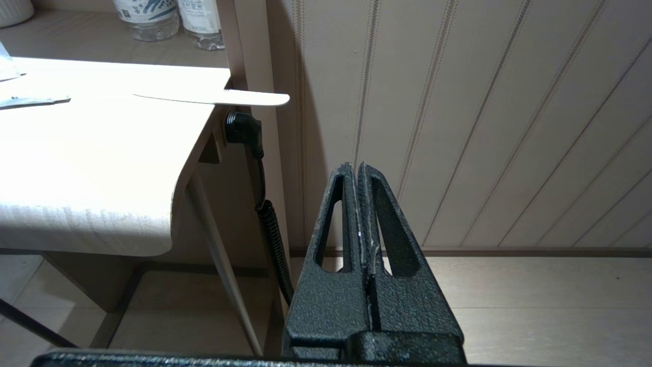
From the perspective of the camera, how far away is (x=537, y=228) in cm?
110.1

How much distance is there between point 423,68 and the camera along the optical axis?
0.65 m

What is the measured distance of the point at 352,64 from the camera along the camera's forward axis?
639 mm

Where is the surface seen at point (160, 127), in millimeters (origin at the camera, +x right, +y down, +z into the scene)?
(-147, -47, 286)

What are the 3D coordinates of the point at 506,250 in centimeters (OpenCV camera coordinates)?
(65.4, 25.3, 119.7)

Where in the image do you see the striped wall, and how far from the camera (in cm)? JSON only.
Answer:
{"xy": [484, 128], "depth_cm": 77.1}

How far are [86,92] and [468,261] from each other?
3.790 ft

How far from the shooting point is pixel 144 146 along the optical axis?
0.27m

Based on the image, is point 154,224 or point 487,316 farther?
point 487,316

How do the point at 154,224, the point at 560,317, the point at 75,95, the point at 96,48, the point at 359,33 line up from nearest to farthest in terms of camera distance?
1. the point at 154,224
2. the point at 75,95
3. the point at 96,48
4. the point at 359,33
5. the point at 560,317

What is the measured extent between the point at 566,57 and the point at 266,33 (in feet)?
1.92

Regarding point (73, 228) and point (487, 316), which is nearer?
point (73, 228)

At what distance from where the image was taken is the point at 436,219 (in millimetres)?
1039

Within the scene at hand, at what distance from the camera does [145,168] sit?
0.26m

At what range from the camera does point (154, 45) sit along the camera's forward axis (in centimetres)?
44.8

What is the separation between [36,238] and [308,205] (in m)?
0.71

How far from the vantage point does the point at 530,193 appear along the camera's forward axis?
37.73 inches

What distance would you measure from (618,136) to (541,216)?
1.092 ft
